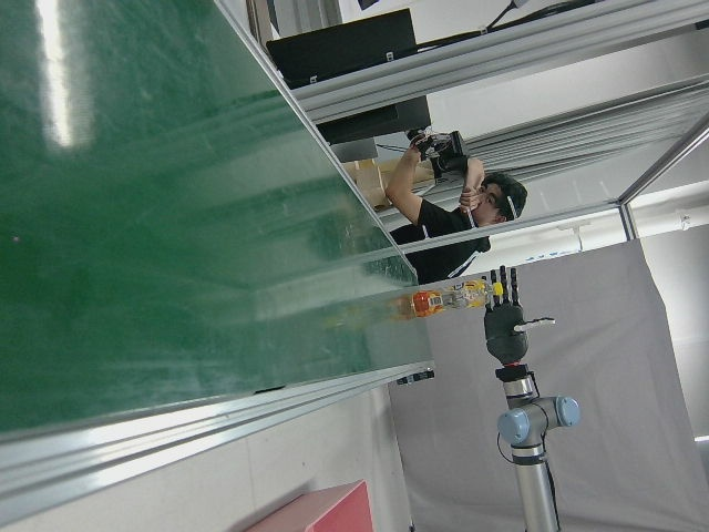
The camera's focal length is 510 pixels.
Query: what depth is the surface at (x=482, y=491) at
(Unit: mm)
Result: 1649 millimetres
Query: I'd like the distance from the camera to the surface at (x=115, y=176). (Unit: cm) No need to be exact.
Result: 18 centimetres
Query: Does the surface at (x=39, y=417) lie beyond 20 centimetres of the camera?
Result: no
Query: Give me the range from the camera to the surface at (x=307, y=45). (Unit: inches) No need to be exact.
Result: 47 inches
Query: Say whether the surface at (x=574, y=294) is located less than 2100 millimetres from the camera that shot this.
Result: yes
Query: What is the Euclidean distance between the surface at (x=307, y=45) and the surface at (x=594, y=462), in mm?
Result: 1472 millimetres
